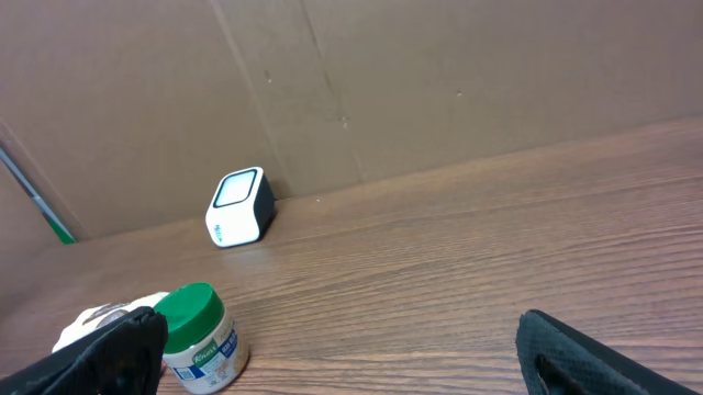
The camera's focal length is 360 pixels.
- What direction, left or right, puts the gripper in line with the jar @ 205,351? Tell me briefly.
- To bring the tool in line with the jar @ 205,351, nudge it left.
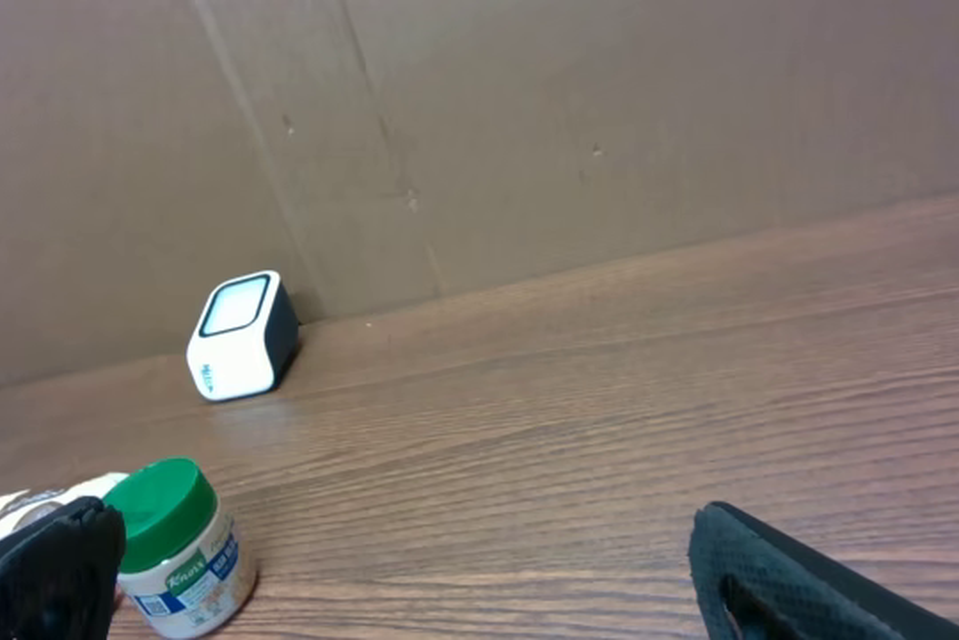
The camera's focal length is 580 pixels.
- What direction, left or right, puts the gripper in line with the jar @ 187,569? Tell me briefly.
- To bring the tool in line with the jar @ 187,569, nudge it left.
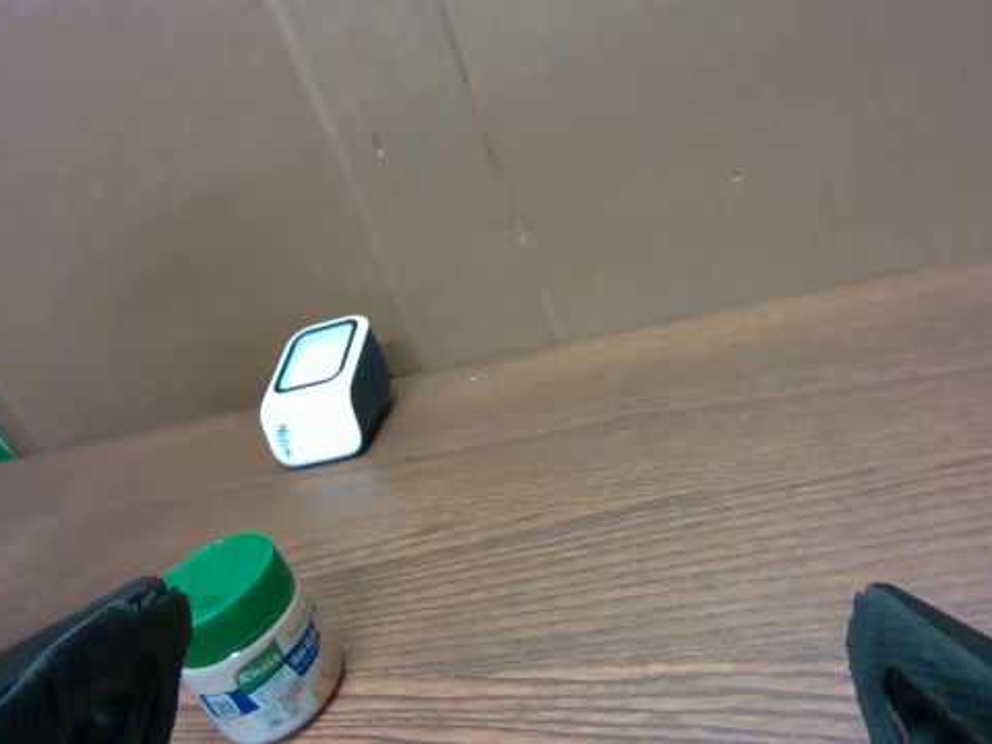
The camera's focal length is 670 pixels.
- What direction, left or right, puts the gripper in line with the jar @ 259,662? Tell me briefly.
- To bring the tool in line with the jar @ 259,662, nudge it left.
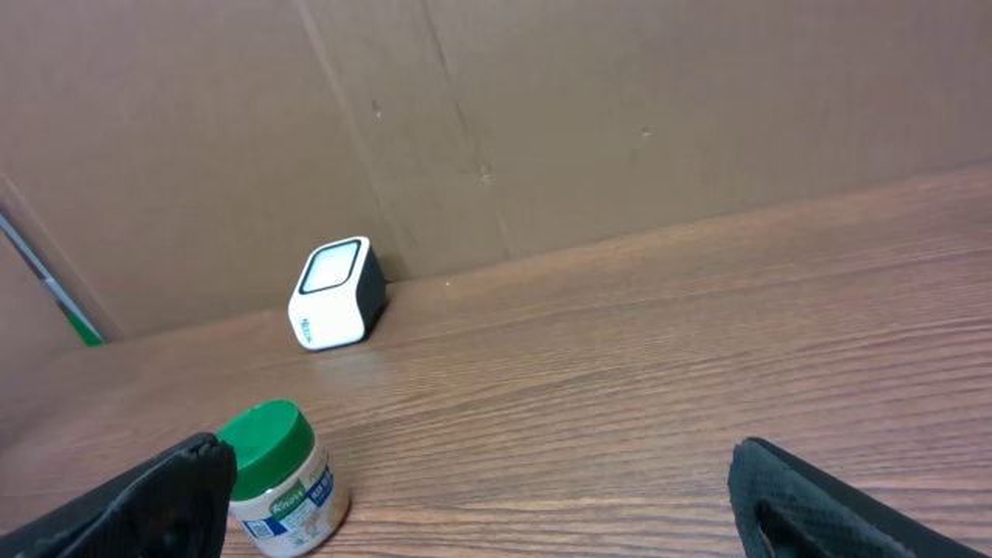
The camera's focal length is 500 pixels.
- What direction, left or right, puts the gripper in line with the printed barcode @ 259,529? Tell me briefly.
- To bring the tool in line with the printed barcode @ 259,529, nudge it left.
